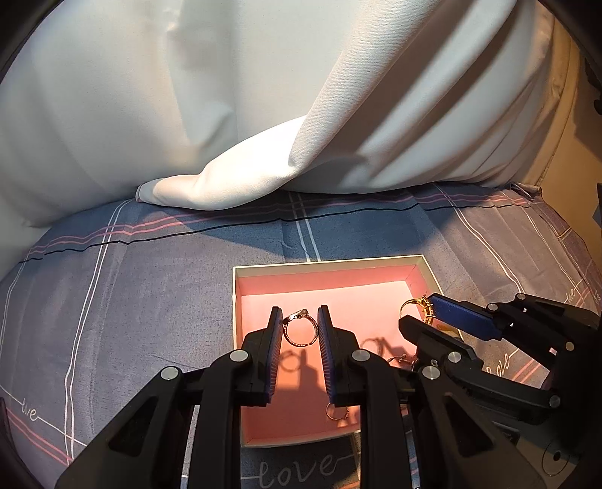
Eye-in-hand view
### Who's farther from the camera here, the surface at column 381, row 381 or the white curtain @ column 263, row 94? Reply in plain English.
The farther one is the white curtain @ column 263, row 94.

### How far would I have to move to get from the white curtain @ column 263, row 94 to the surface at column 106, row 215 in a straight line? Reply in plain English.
I get 332 millimetres.

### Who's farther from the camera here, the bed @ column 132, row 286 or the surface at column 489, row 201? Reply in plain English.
The surface at column 489, row 201 lies farther out.

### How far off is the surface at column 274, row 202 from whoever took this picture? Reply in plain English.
332 millimetres.

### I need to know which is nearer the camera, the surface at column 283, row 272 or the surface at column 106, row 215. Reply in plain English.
That's the surface at column 283, row 272.

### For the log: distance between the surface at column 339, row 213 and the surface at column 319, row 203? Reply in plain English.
Estimated: 34 millimetres.

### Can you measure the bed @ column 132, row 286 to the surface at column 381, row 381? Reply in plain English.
I'd say 283 millimetres.

